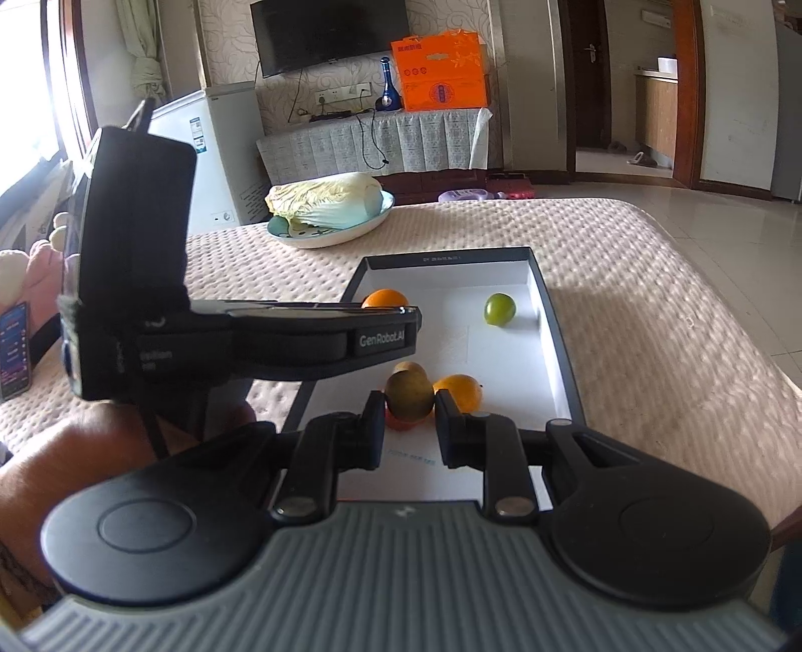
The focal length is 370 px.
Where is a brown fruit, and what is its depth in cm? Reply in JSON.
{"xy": [407, 390], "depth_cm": 13.1}
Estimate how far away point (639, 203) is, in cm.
176.9
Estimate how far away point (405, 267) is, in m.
0.376
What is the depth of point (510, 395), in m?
0.254
